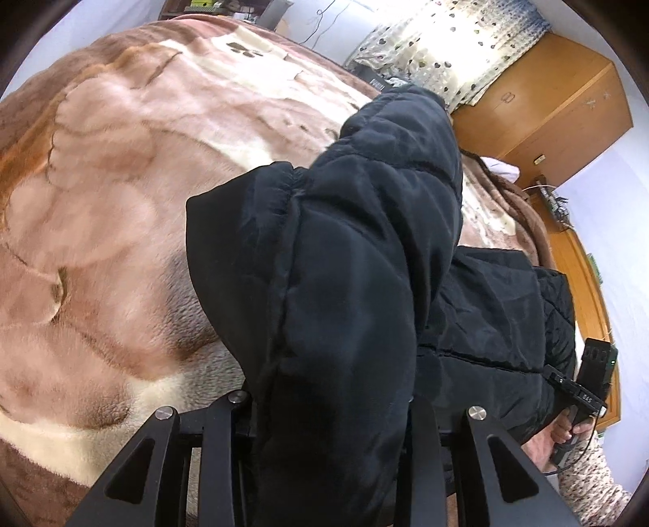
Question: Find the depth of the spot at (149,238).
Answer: 6.5 inches

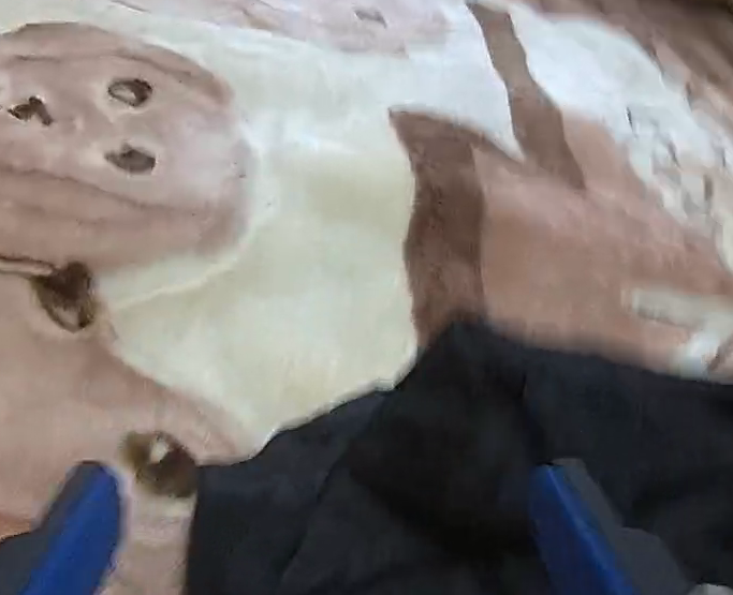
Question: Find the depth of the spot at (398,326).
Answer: 15.1 inches

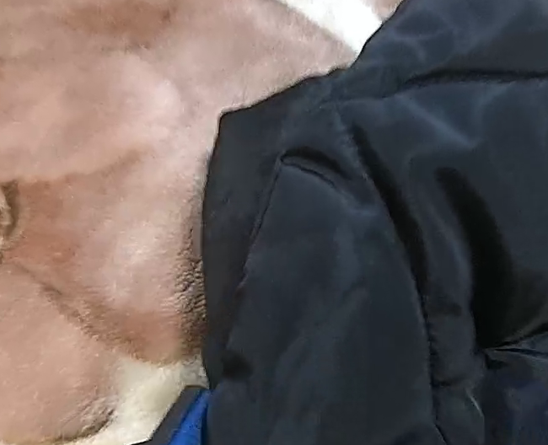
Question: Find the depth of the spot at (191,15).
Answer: 11.5 inches

